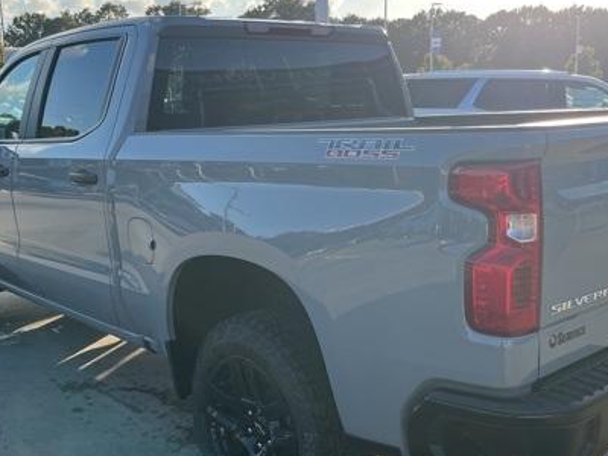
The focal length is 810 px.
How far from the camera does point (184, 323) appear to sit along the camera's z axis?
11.3ft

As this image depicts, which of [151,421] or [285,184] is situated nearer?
[285,184]

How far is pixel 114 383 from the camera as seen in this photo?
4838 millimetres

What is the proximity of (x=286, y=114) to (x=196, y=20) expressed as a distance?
2.03ft

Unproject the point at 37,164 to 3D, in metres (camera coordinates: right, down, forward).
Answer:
(-1.35, -0.32, 4.20)

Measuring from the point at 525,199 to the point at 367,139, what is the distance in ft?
1.82

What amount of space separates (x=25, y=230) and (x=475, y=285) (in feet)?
9.84

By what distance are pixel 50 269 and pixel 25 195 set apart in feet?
1.40

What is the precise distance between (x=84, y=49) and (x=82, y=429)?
1930 millimetres

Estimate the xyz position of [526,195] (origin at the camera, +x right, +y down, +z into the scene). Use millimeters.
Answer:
(605, -89, 2166)

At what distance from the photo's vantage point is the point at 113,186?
3586 millimetres

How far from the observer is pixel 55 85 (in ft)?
14.3

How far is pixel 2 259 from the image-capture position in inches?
190

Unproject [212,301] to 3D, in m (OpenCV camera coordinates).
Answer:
(-0.39, 0.31, 3.44)

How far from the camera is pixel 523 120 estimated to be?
3604 millimetres

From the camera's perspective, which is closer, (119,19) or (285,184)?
(285,184)

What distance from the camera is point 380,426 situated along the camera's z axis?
2503 mm

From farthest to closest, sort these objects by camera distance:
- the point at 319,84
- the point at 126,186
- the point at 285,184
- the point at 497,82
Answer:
1. the point at 497,82
2. the point at 319,84
3. the point at 126,186
4. the point at 285,184

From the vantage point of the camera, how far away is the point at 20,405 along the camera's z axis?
4534 millimetres

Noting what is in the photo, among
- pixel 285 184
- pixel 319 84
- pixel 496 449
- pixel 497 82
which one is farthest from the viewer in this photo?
pixel 497 82

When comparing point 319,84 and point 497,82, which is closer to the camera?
point 319,84

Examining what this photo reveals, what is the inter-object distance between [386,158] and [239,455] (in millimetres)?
1473

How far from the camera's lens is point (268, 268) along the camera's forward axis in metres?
2.77
